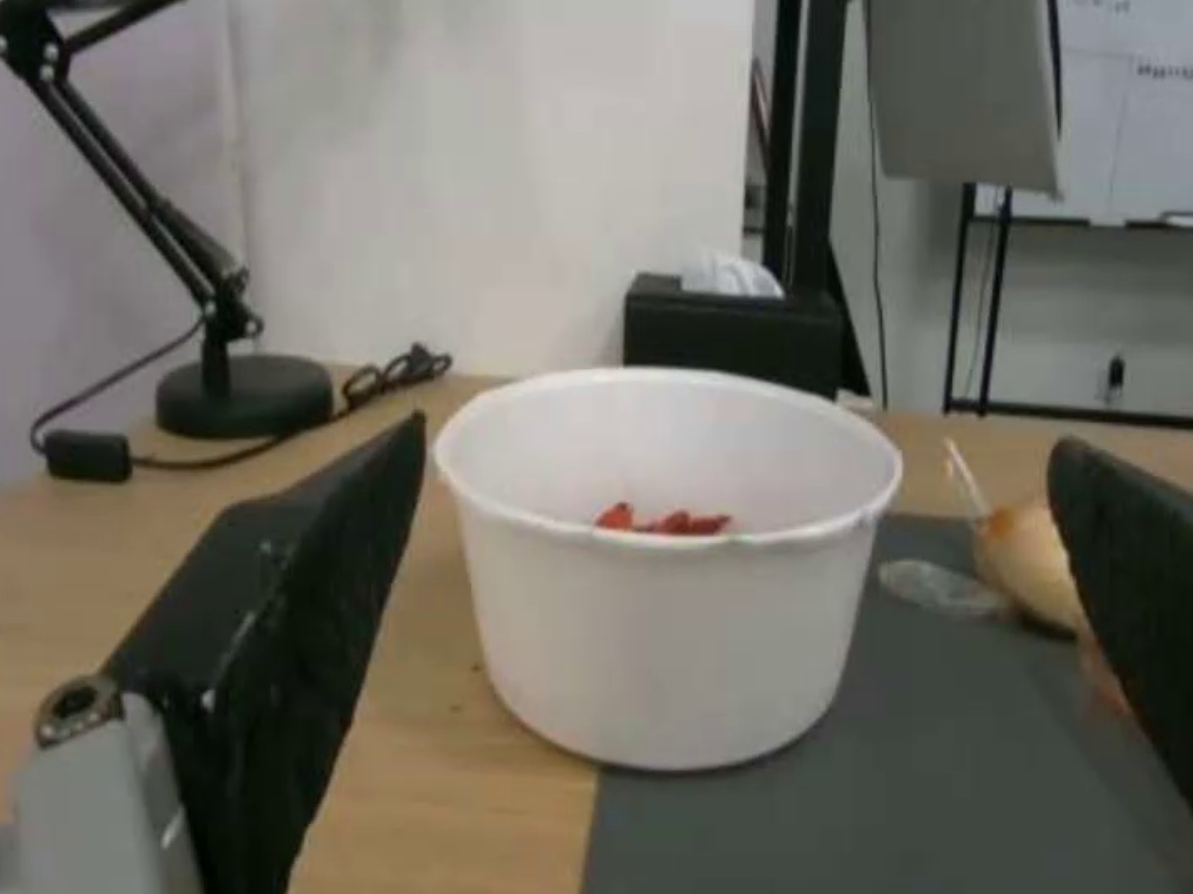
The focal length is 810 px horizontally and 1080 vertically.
How wide must the gripper open to fit around the white bowl, in metres? The physical width of the white bowl comes out to 0.176 m.
